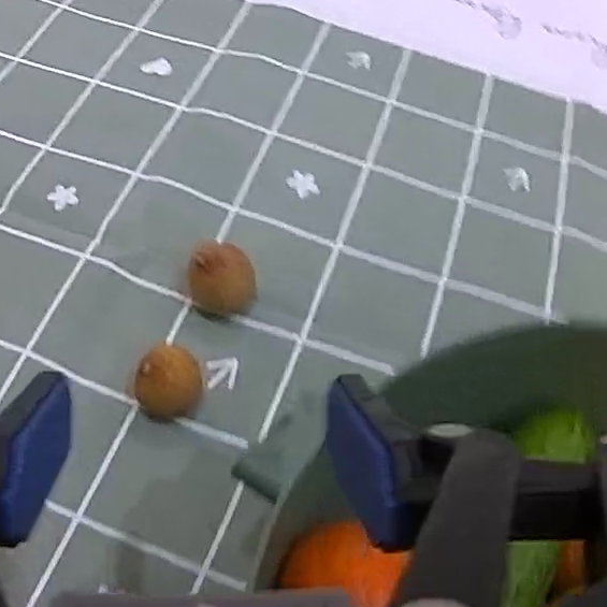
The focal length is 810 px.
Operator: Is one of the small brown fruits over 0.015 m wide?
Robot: yes
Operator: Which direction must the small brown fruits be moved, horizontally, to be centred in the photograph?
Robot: right
